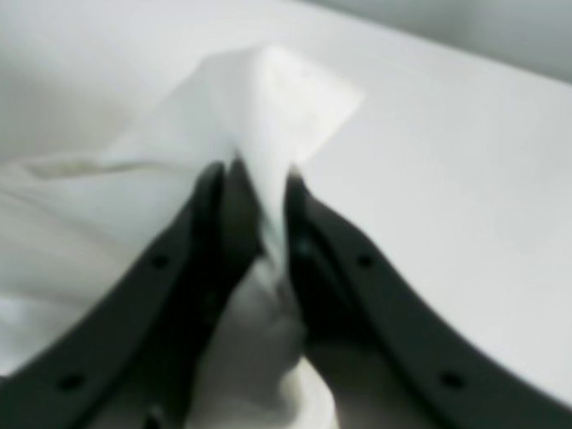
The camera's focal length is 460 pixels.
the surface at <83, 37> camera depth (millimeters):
340
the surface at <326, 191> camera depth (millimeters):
307
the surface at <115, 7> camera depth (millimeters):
353
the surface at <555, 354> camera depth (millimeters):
278
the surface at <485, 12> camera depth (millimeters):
404
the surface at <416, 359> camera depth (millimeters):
61
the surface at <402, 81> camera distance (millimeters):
345
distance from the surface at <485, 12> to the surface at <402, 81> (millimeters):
129
